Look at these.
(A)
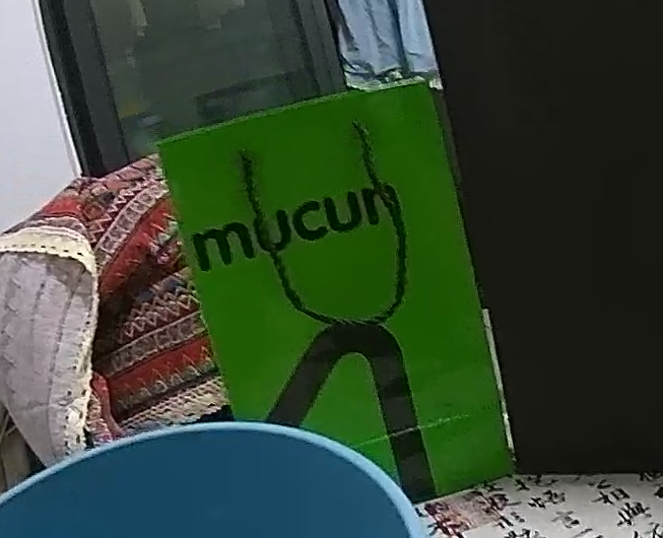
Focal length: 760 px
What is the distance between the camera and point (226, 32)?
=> 2.02 meters.
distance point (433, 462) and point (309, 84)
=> Close to 1.67 meters.
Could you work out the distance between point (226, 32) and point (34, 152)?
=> Roughly 0.60 meters in a straight line.
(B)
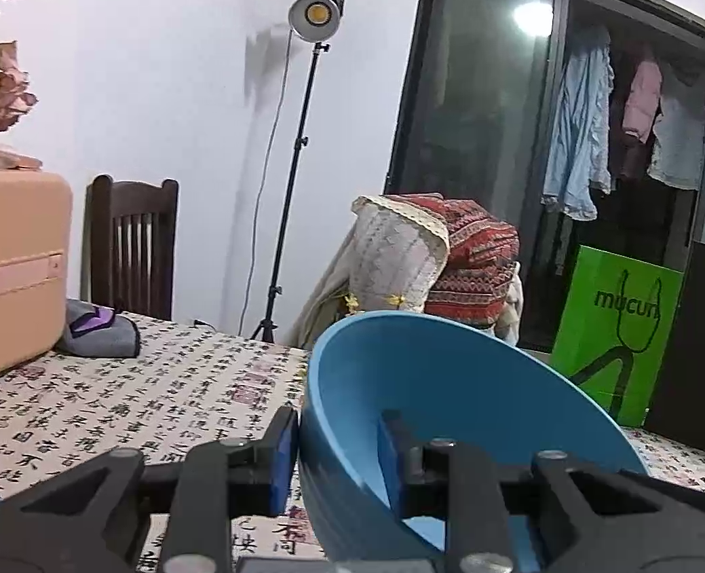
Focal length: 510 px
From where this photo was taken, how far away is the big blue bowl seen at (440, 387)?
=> Maybe 0.23 meters.
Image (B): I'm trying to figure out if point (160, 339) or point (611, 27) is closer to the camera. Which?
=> Point (160, 339) is closer.
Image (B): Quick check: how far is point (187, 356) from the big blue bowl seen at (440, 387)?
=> About 0.59 meters, straight-line.
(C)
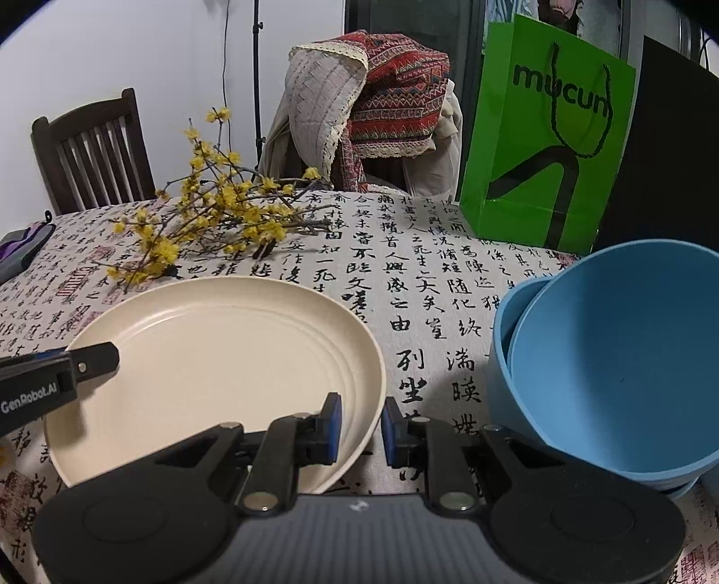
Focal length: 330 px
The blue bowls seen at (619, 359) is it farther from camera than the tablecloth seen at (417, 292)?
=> No
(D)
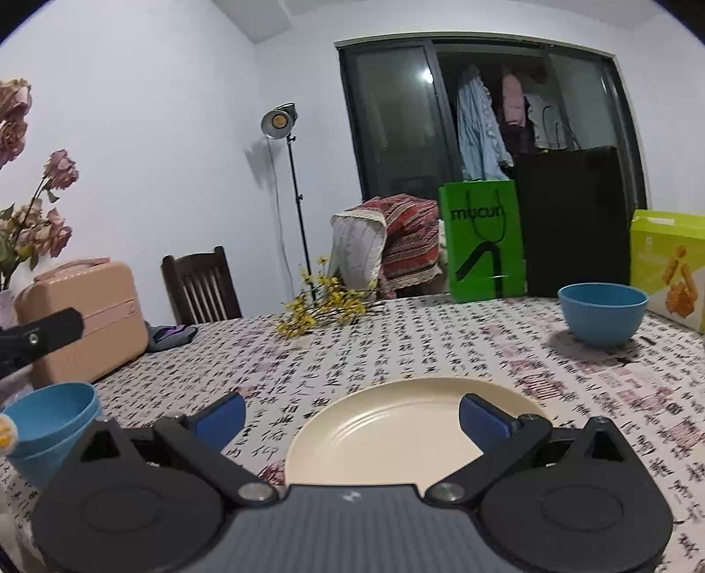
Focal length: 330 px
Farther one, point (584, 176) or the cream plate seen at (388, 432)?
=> Point (584, 176) is the more distant one.
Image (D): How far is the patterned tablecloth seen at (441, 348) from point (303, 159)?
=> 1.95 meters or so.
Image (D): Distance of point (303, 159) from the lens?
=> Approximately 2.03 meters.
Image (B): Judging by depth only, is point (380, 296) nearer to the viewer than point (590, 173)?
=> Yes
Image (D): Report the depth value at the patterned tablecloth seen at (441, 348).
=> Estimated at 0.51 meters.
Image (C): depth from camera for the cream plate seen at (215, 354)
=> It's about 0.19 meters away.
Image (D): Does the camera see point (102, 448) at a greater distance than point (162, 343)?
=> No
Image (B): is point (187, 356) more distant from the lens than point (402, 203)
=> No
